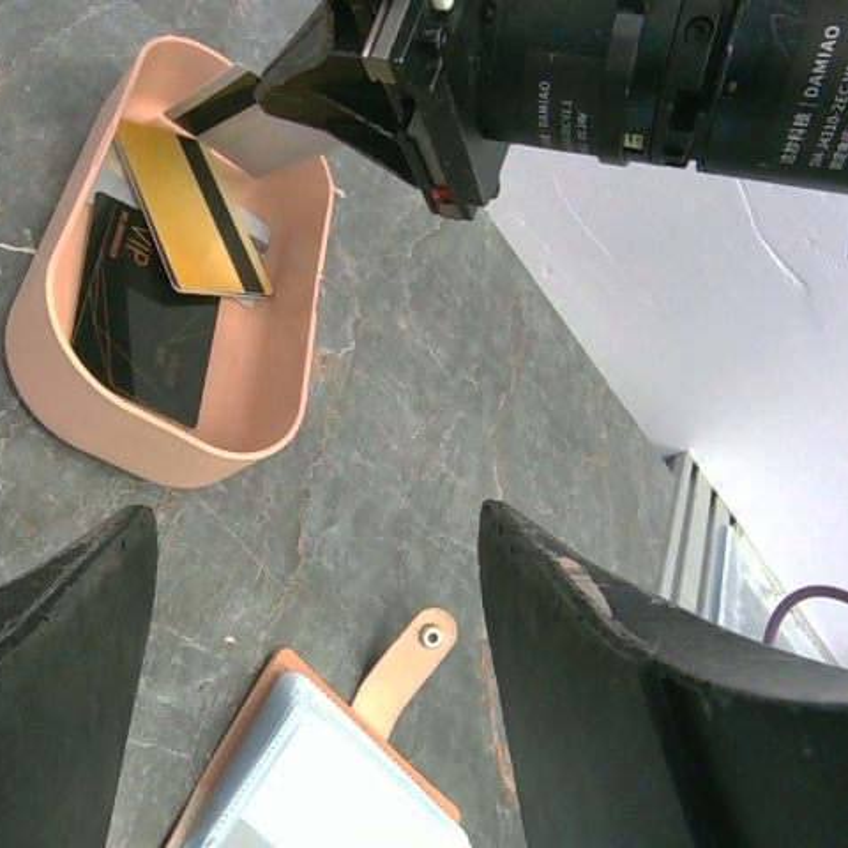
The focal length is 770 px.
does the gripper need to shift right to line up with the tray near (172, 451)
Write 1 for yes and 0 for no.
0
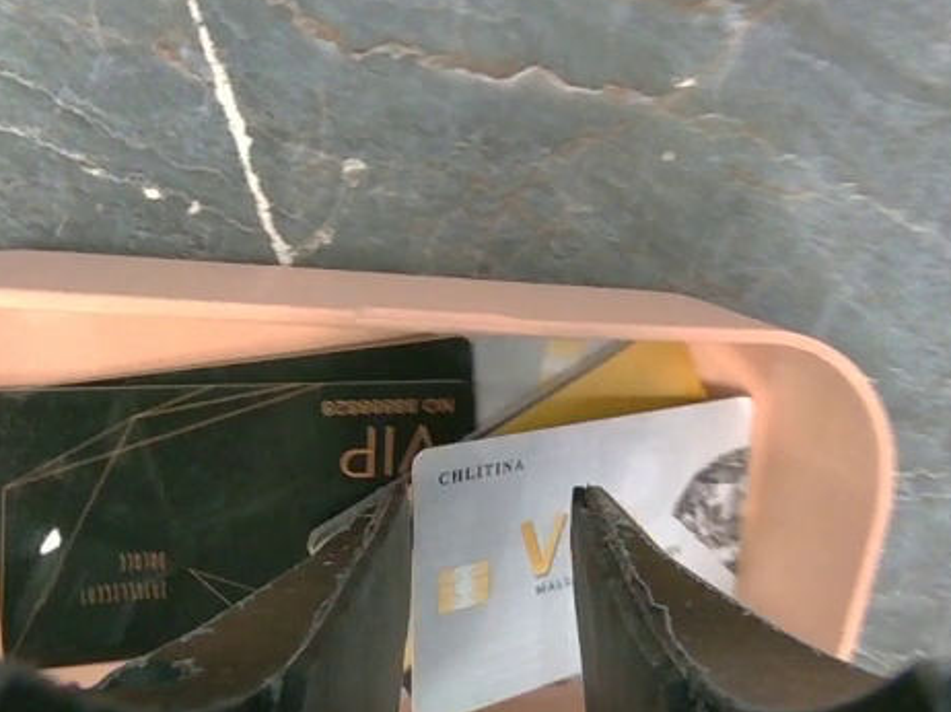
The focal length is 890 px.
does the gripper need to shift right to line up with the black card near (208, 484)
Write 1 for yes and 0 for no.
0
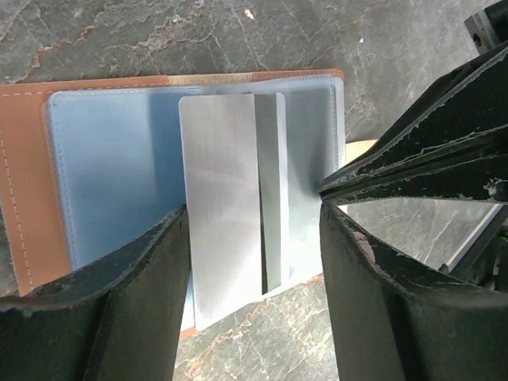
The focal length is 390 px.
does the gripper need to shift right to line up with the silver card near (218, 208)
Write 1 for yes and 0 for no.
0
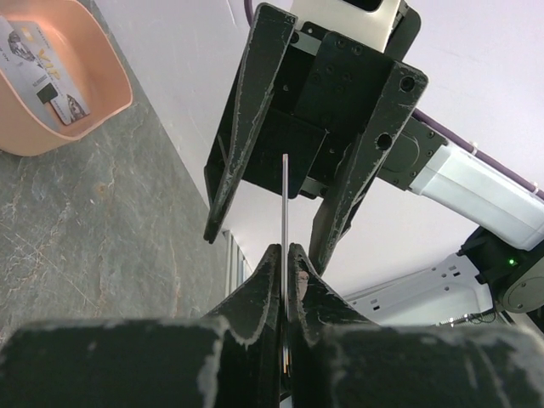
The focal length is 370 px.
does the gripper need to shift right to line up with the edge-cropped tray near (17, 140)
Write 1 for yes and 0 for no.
0
